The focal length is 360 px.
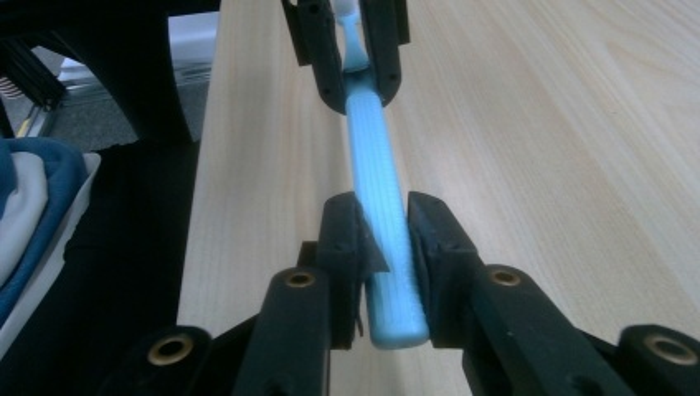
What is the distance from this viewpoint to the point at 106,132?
3.157 ft

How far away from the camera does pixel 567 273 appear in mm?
138

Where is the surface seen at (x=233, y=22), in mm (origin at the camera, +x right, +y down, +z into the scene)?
(-80, -122, 247)

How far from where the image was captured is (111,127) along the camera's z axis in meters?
0.97

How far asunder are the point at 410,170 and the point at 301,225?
0.06m

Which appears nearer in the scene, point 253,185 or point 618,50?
point 253,185

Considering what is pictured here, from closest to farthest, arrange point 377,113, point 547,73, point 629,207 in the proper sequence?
1. point 377,113
2. point 629,207
3. point 547,73

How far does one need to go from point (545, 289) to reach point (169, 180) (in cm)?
24.9

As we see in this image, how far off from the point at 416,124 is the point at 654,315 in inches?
4.88

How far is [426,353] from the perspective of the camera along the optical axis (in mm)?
125

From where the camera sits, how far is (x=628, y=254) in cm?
14.1

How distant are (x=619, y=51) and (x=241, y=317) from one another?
0.25 metres

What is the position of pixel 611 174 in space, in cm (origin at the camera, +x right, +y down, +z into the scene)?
(11.9, -1.1, 16.2)

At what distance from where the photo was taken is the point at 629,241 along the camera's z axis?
143 millimetres

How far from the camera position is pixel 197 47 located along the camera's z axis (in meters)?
1.04

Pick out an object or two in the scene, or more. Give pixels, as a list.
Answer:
- handle [375, 155]

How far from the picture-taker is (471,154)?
0.17 m

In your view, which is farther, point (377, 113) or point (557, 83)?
point (557, 83)
